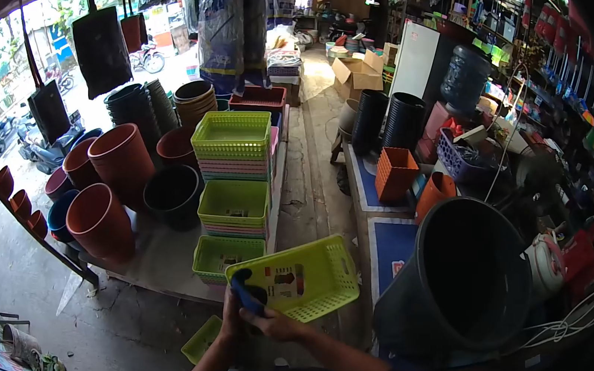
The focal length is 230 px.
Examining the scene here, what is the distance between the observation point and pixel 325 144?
241.1 cm

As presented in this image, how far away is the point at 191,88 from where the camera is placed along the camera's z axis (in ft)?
4.19

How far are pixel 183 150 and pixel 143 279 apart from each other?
2.373ft

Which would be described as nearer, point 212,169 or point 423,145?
point 212,169

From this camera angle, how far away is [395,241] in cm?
120.1

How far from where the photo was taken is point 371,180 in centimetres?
145.4

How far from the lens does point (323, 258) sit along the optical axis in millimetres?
568

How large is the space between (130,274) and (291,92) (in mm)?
2530

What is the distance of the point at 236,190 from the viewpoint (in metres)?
0.93

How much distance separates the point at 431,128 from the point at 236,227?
4.454 feet

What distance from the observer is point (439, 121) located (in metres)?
1.21

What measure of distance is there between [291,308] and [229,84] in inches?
21.95

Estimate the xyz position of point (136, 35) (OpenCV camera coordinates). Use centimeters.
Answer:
(-101.6, -100.3, 97.7)

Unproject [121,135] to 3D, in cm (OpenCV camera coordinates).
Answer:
(-85.5, -25.5, 86.3)

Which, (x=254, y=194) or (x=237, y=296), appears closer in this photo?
(x=237, y=296)

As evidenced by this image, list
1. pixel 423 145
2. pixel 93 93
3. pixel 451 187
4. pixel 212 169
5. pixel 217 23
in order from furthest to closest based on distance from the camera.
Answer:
pixel 423 145 → pixel 451 187 → pixel 212 169 → pixel 93 93 → pixel 217 23

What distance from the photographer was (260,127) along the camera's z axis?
937mm

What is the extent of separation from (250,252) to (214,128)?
559mm

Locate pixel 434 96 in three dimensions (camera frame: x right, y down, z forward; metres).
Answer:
(0.903, -0.577, 1.215)

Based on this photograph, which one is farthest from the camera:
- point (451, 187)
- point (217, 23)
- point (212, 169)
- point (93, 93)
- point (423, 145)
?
point (423, 145)

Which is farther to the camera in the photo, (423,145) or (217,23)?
(423,145)

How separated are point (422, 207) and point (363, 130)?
692 mm

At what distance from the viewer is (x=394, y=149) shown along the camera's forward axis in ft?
4.01
